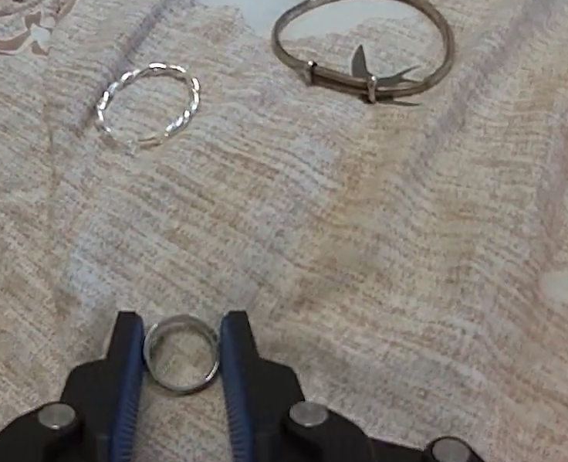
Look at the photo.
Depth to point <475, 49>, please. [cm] It's roughly 15.4 cm from the lens.
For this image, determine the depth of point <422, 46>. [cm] Point <422, 46> sits about 15.8 cm away.
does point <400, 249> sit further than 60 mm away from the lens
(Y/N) Y.
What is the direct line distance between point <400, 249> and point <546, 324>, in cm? approx 4.6 cm
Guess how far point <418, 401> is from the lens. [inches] About 4.2 in.
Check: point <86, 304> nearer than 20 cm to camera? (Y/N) Y.
